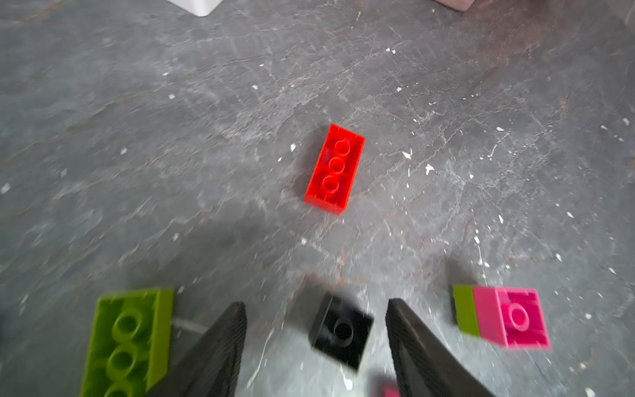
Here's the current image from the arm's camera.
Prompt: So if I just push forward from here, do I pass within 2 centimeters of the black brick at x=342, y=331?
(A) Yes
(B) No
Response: (B)

